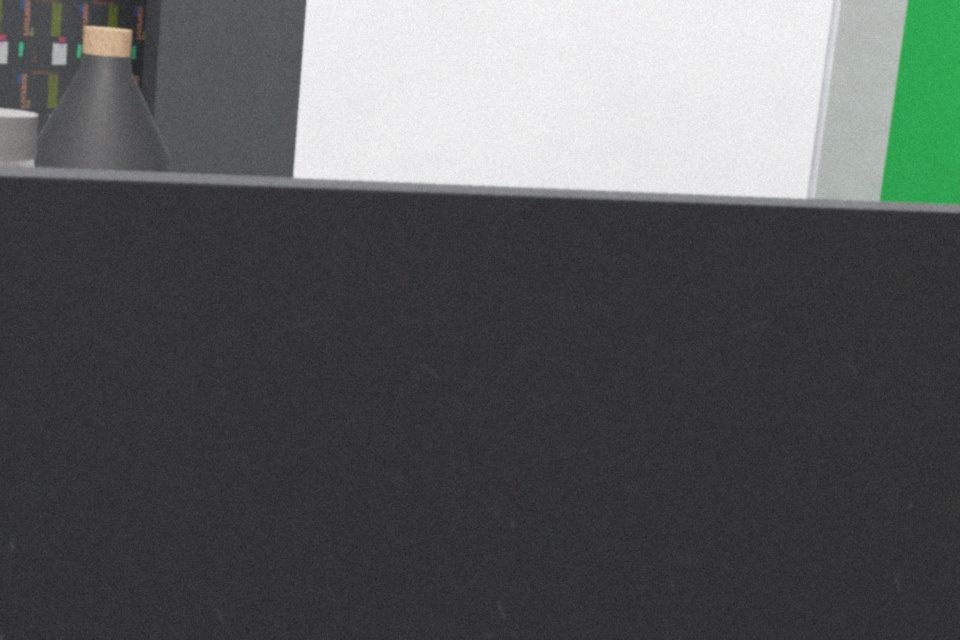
The z-distance from the camera to the spot at (194, 546) is 0.518 m.
The estimated depth of the spot at (292, 17) from the camera is 4.282 m.
distance from the spot at (480, 115) to the spot at (194, 546) is roughly 0.351 m
For the spot at (108, 277) versus the spot at (480, 115), the deeper object is the spot at (480, 115).
A straight line from the spot at (642, 24) to the spot at (206, 333) would be 0.356 m long.
